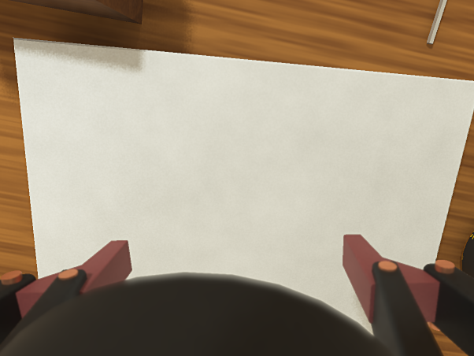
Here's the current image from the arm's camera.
(1) How far forward is the box @ column 235, row 163, measured from the fingertips along where the gripper points?
Solution: 4.3 cm
(2) Is the box @ column 235, row 163 left or right of the gripper, and by how much?
Solution: 0.3 cm left
(3) From the TCP, which is closer: pixel column 165, row 101 or the driver bit @ column 438, row 17?
Solution: pixel column 165, row 101
(4) Which direction, up or down in its own view, must the hand go to point right at the box @ column 235, row 163?
Solution: up
(5) Is pixel column 471, row 172 left or right of the robot hand?
Solution: right
(6) Along the gripper's forward direction, how far do the fingertips have left to pixel column 471, row 172?
Solution: 7.5 cm
